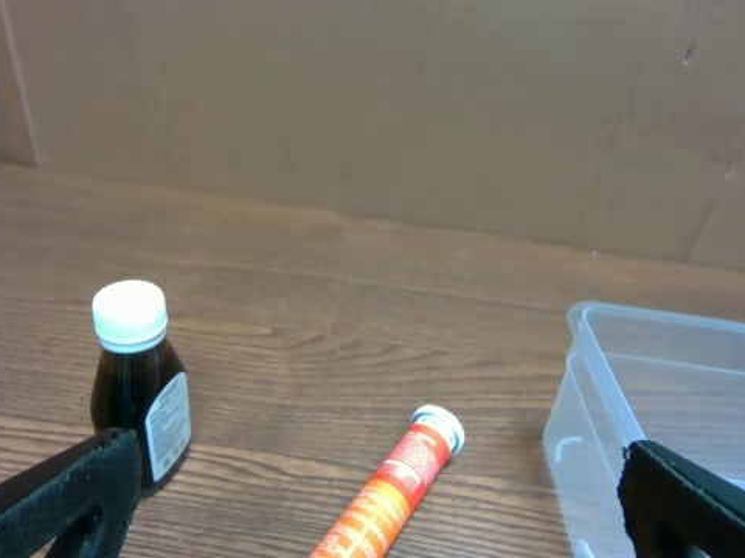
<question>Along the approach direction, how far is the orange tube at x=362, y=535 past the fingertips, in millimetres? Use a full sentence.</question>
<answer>The approach-axis offset between the TCP and the orange tube at x=362, y=535 is 82 mm.</answer>
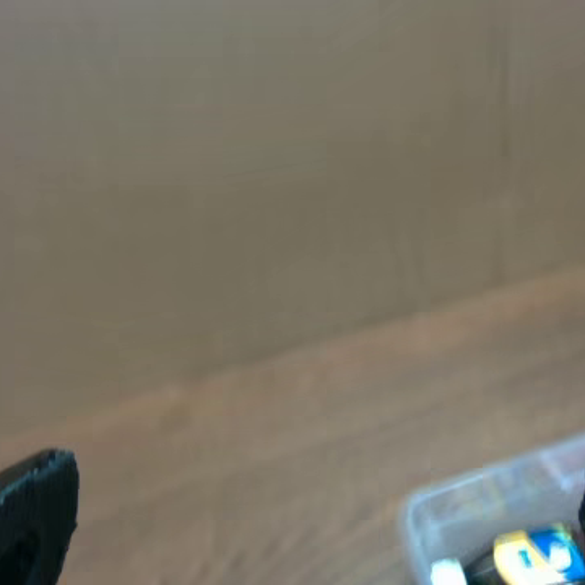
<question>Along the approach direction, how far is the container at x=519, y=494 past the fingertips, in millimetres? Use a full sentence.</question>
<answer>The approach-axis offset between the TCP and the container at x=519, y=494 is 226 mm.</answer>
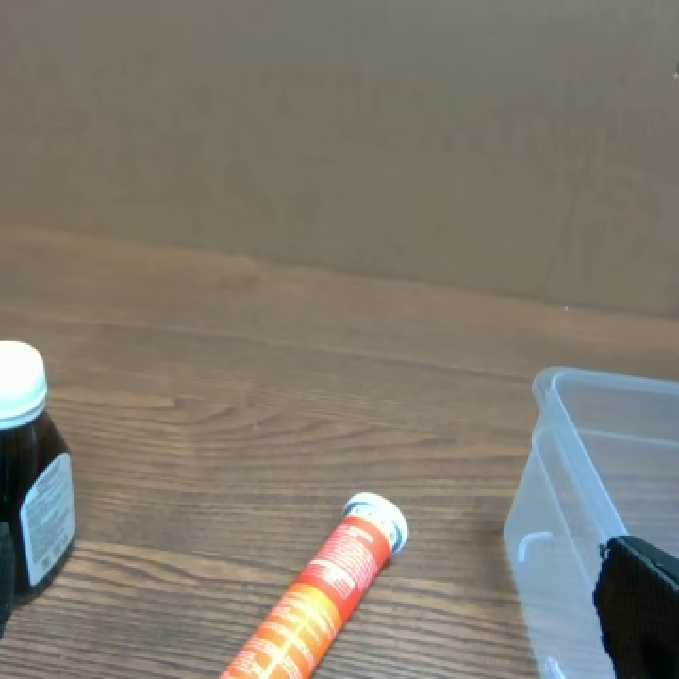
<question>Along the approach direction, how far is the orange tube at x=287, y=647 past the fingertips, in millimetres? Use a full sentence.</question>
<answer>The approach-axis offset between the TCP and the orange tube at x=287, y=647 is 84 mm.</answer>
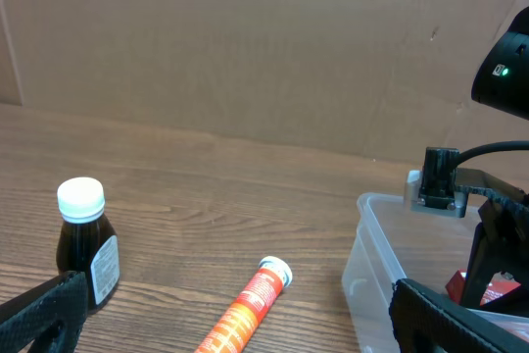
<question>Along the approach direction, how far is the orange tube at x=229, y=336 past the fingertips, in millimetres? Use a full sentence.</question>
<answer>The approach-axis offset between the TCP and the orange tube at x=229, y=336 is 83 mm.</answer>
